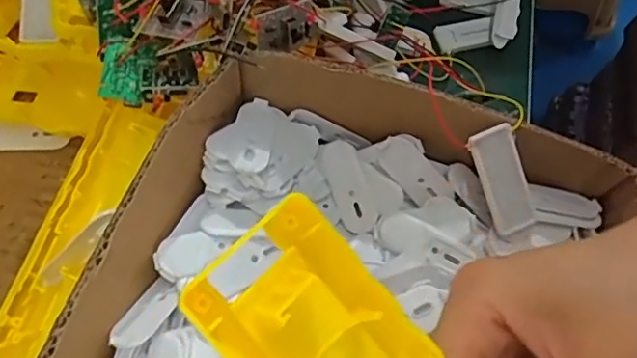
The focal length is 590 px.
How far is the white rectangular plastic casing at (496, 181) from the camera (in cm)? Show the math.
Edge pixels: (486, 129), (519, 232)
Actual span ≈ 5.2 cm
Apparent span = √((519 - 486)² + (232 - 129)²) = 108 px
Distance = focal length · actual span / apparent span = 590 · 5.2 / 108 = 28.4 cm
